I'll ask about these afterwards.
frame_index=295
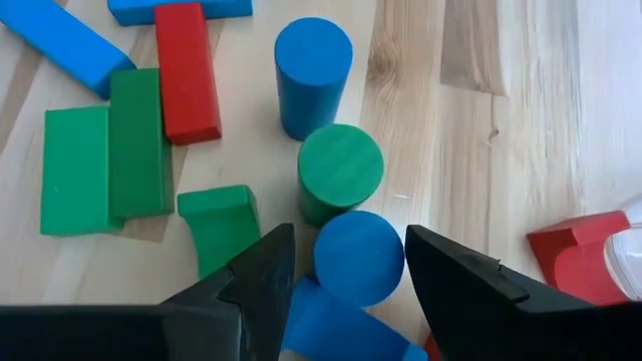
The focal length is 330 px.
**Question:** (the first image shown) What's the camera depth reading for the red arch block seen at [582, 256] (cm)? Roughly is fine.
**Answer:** About 15 cm.

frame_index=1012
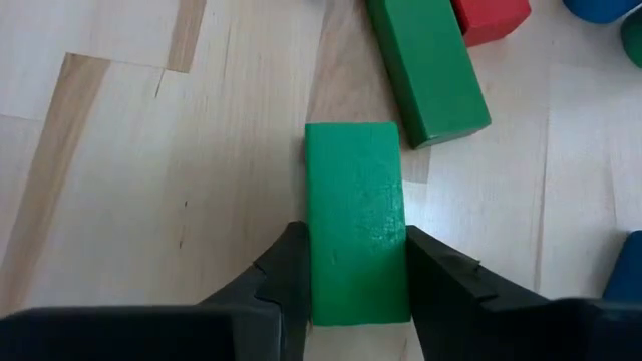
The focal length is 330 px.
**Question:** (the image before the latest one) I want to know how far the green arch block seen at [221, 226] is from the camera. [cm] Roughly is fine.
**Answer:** About 14 cm.

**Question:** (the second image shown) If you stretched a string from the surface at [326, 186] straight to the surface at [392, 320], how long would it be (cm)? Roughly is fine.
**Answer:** About 4 cm.

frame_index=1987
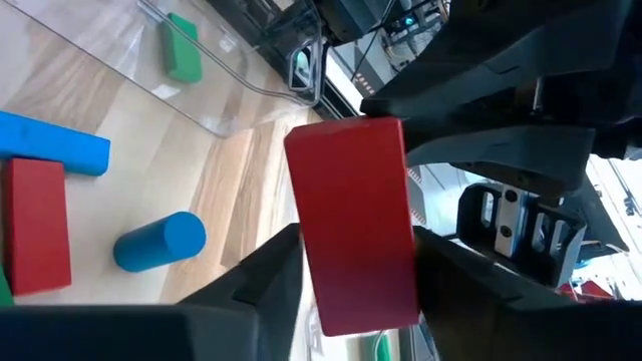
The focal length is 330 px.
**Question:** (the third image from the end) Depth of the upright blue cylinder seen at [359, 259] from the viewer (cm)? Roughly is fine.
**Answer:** About 10 cm.

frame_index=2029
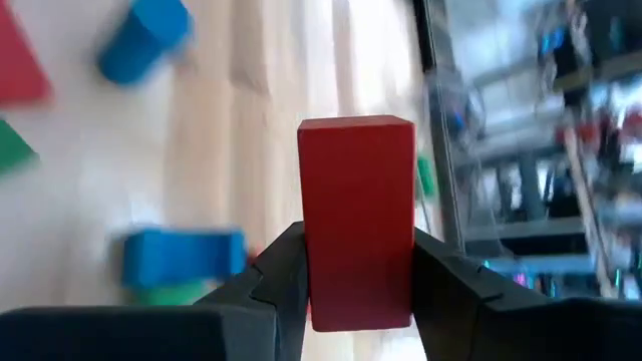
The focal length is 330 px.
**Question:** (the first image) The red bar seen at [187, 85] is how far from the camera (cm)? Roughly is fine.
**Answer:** About 16 cm.

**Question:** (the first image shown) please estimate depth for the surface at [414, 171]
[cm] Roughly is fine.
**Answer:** About 18 cm.

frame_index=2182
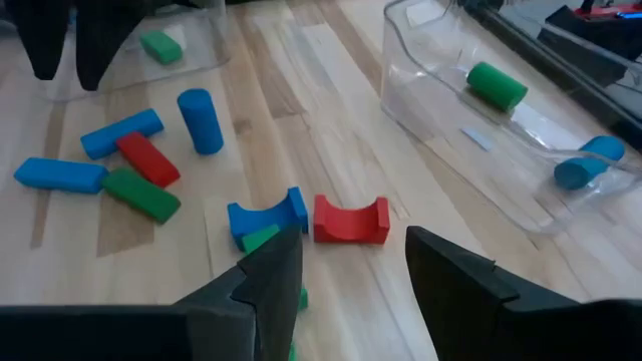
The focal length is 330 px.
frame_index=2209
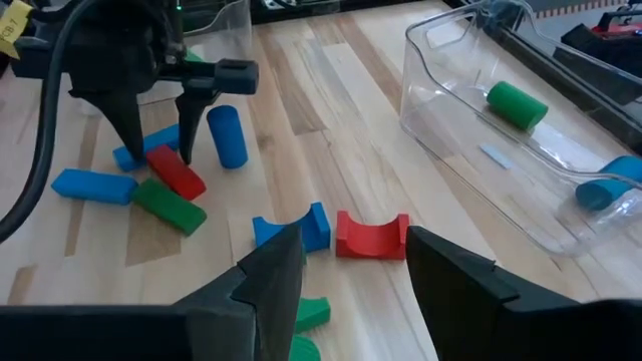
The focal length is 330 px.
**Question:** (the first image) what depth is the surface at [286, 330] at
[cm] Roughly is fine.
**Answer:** About 13 cm.

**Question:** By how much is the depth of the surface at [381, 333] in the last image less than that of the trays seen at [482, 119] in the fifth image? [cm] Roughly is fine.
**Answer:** 13 cm.

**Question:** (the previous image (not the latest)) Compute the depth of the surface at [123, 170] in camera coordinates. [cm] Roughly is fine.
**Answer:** About 30 cm.

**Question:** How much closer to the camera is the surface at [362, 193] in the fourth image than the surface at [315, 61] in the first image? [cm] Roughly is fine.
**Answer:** 4 cm.

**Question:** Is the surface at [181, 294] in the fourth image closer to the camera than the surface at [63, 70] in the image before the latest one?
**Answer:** Yes.

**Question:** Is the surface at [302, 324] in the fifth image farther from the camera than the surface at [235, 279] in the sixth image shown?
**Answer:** Yes.

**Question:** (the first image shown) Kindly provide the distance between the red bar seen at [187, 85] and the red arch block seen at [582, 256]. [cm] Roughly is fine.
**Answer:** About 21 cm.

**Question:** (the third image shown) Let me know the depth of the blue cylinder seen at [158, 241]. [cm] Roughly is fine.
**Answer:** About 19 cm.

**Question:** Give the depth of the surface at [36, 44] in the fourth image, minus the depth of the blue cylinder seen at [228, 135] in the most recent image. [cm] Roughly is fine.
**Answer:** -14 cm.

